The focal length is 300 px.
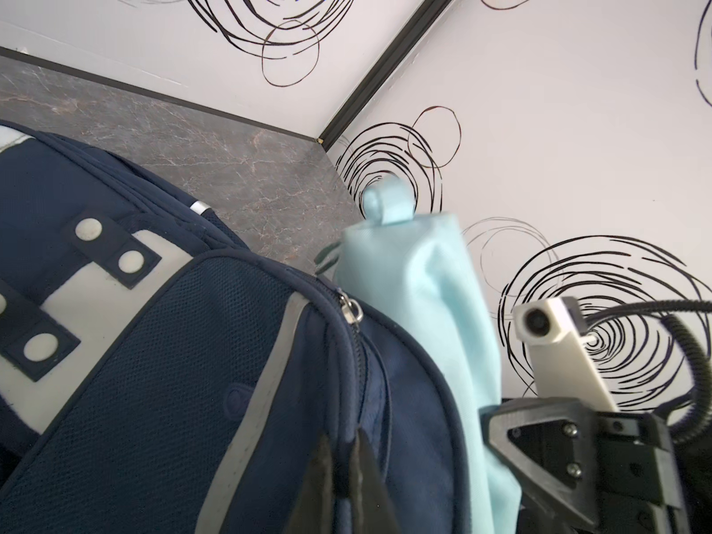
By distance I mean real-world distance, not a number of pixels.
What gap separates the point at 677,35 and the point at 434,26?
1.267ft

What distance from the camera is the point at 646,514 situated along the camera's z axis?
0.16 metres

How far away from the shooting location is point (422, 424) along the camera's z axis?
121 millimetres

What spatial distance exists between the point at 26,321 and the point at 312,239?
39.6 cm

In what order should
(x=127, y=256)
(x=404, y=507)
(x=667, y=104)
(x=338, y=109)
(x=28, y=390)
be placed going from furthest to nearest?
(x=338, y=109) > (x=667, y=104) > (x=127, y=256) > (x=28, y=390) > (x=404, y=507)

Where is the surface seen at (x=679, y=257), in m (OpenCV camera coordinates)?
(0.512, -0.014, 0.498)

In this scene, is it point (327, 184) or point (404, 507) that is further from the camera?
point (327, 184)

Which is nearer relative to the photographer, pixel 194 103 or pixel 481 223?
pixel 194 103

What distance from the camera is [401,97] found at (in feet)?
2.29

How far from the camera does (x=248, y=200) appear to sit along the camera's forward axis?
0.46 metres

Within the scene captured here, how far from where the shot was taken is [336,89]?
0.69 meters

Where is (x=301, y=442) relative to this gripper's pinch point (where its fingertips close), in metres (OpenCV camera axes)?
(-0.015, 0.007, 0.014)

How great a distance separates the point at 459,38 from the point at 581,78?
9.24 inches

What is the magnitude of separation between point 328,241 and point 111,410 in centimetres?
44.9

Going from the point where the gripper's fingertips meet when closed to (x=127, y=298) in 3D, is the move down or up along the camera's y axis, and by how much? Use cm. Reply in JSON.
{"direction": "up", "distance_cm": 3.5}

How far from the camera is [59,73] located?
339mm

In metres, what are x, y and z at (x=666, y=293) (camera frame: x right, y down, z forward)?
(0.506, 0.040, 0.511)

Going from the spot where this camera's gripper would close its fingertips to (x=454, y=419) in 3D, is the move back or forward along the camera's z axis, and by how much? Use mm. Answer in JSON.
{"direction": "forward", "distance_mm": 32}

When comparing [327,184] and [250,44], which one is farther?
[327,184]

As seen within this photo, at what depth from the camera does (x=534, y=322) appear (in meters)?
0.24

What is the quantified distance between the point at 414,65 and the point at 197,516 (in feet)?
2.56

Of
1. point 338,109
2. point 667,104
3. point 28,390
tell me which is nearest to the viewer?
point 28,390

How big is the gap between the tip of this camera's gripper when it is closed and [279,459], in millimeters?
31

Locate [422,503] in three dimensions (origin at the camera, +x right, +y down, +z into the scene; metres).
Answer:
(0.024, 0.079, 0.107)

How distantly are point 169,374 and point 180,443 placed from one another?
2.9 centimetres

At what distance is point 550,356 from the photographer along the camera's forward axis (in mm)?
238

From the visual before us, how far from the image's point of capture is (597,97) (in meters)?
0.52
